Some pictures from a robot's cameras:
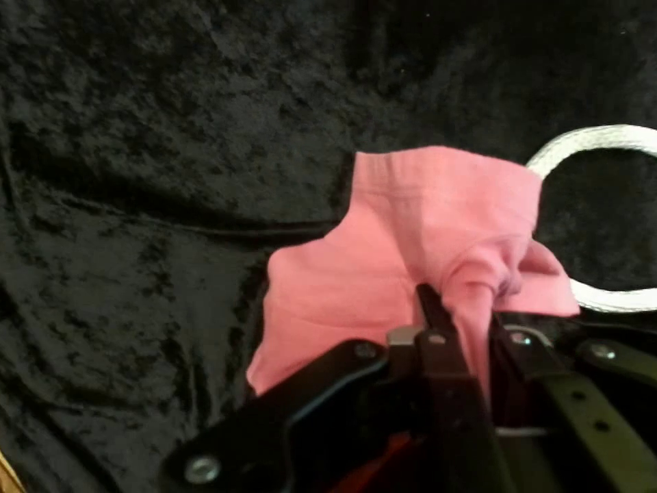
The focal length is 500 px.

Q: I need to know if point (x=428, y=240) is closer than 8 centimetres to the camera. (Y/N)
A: N
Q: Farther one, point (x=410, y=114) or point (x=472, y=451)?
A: Point (x=410, y=114)
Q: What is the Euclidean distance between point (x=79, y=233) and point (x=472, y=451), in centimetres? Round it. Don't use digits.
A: Twenty-nine centimetres
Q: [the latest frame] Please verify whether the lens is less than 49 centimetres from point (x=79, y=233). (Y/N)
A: Y
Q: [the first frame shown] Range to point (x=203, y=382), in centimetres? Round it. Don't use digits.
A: Thirty-two centimetres
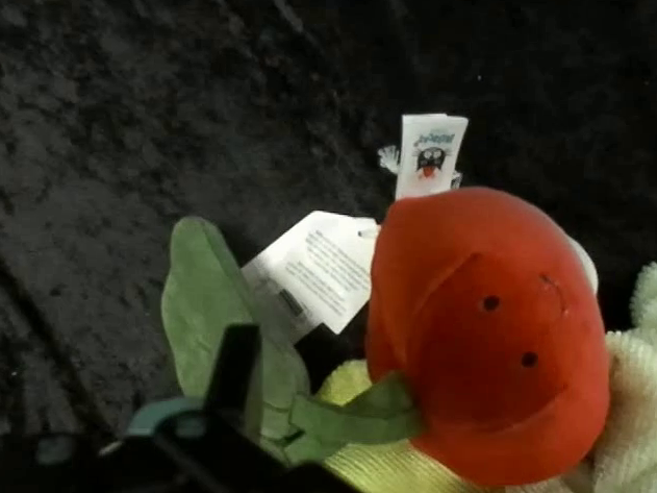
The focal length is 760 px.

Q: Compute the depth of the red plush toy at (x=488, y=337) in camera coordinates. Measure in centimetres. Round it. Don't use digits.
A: Nineteen centimetres
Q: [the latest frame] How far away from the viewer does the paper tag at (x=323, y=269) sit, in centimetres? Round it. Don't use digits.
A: Twenty-seven centimetres
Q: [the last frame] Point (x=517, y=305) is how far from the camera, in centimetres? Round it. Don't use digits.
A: Nineteen centimetres
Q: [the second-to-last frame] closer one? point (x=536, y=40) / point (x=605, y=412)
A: Point (x=605, y=412)
